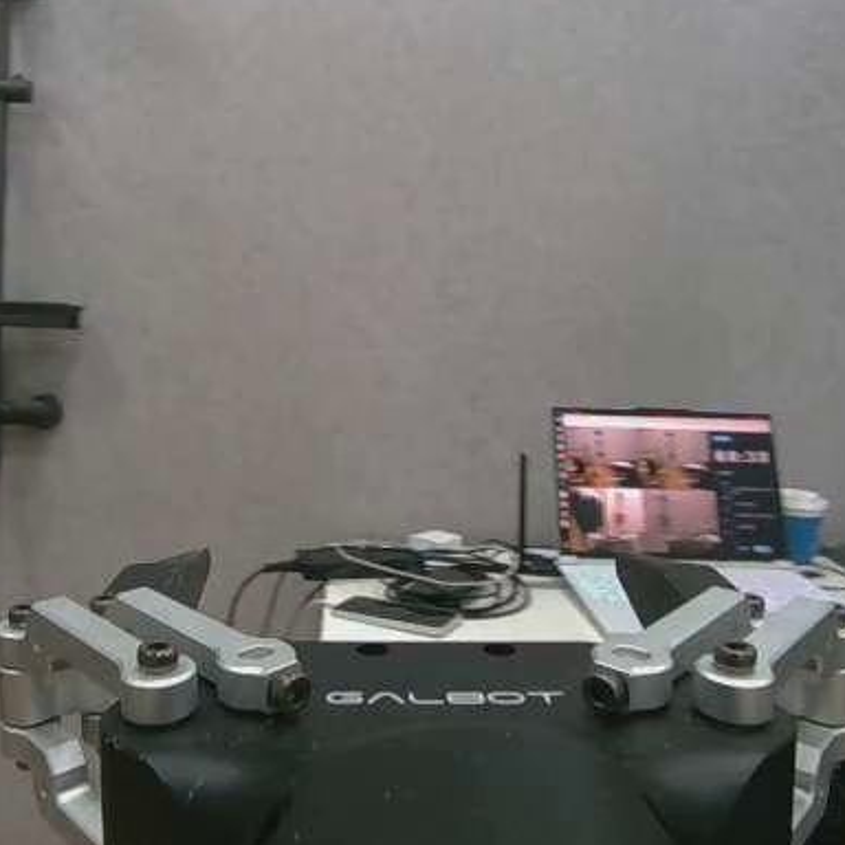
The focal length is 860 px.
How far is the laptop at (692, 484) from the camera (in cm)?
133.3
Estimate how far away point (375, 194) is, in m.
1.484
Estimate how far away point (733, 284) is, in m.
1.507
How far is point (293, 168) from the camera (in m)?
1.480
